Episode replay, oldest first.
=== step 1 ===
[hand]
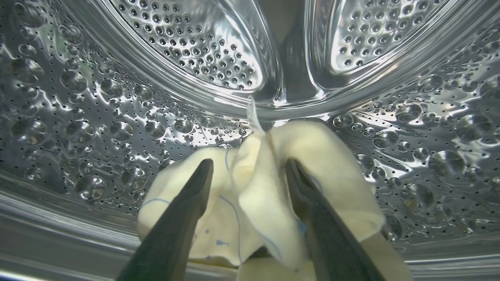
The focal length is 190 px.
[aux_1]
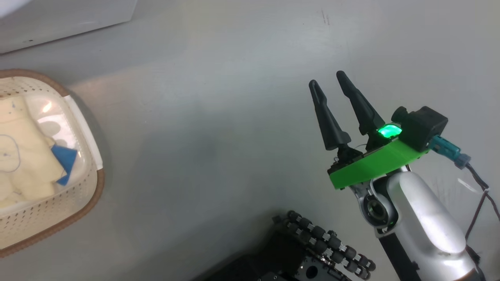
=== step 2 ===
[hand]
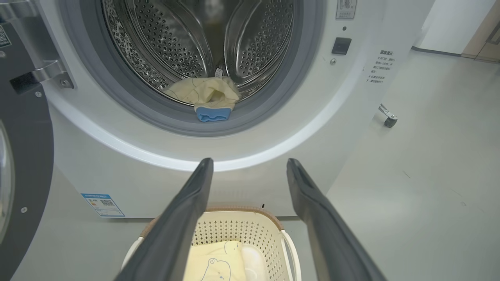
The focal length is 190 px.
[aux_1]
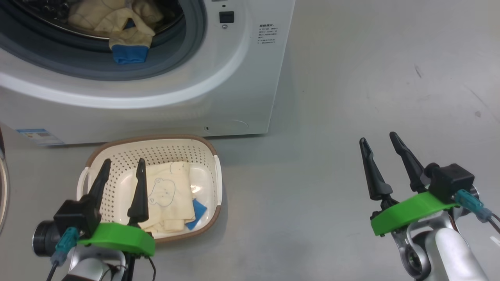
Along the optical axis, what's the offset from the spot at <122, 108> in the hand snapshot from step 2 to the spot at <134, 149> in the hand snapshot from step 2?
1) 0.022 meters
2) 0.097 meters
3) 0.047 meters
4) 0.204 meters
3
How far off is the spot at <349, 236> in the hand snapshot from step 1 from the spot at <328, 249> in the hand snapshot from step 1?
0.008 meters
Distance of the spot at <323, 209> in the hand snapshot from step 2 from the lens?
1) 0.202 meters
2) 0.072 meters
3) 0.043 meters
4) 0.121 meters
2
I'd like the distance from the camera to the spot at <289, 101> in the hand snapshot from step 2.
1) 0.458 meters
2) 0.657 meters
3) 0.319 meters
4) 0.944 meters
3
